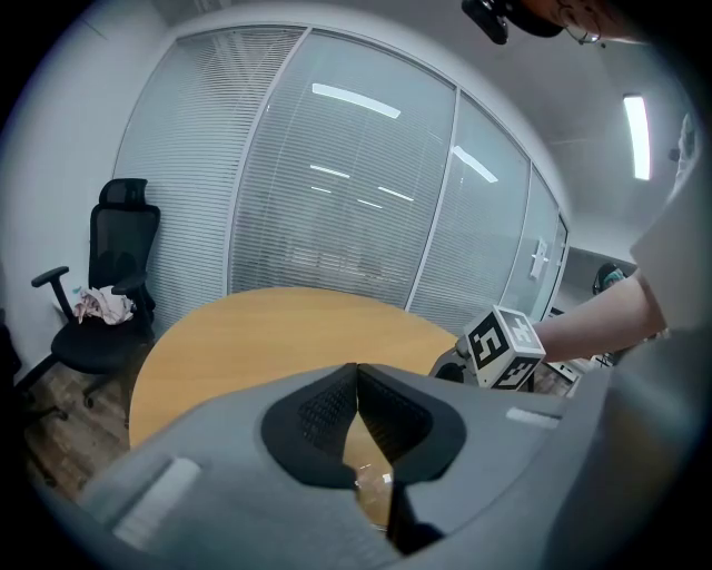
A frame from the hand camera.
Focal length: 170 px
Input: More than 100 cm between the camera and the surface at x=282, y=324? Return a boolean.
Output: False
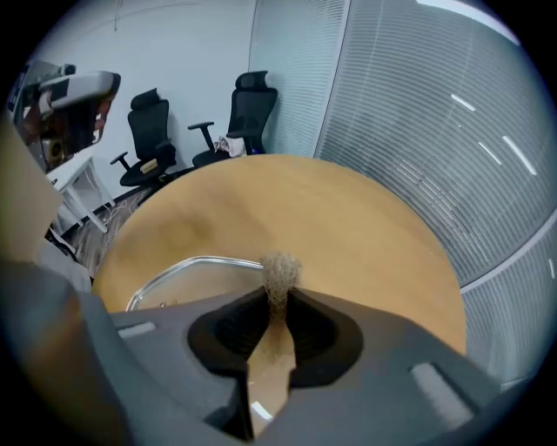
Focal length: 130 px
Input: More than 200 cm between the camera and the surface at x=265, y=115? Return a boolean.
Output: False
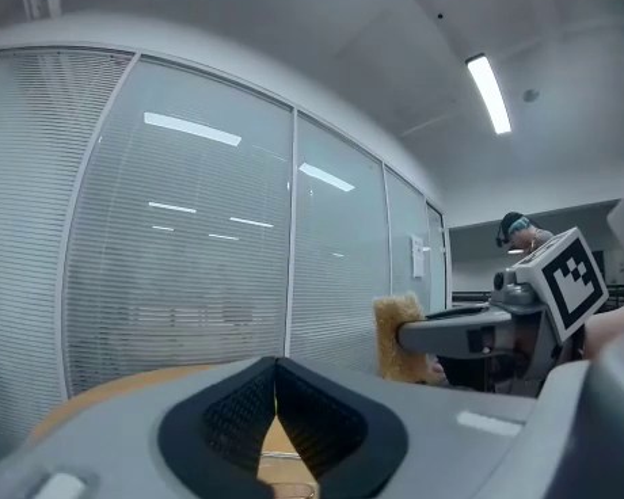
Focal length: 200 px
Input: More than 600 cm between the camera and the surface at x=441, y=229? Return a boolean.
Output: False
